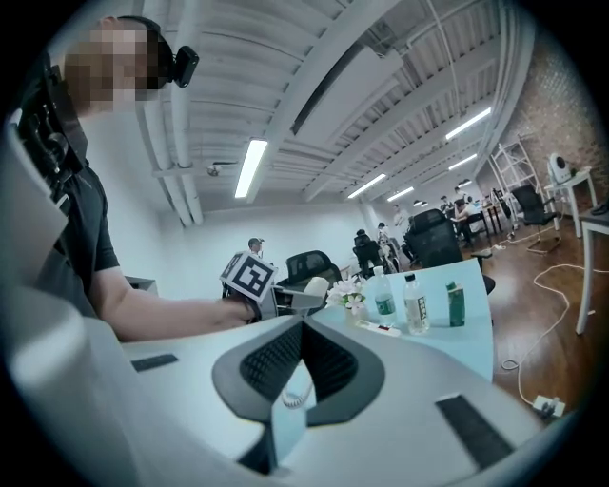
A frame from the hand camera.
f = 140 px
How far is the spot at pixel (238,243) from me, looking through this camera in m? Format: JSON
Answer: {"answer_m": 2.82}
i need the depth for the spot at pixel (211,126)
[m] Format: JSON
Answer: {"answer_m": 1.35}
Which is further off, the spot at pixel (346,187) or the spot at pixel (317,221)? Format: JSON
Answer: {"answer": "spot at pixel (346,187)"}
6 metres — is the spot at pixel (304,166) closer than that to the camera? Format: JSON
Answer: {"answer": true}
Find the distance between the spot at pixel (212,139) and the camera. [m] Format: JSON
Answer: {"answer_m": 1.55}
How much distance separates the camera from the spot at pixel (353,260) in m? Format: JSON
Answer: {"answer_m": 4.15}
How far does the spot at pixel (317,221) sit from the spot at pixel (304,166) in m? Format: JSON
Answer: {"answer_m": 1.48}
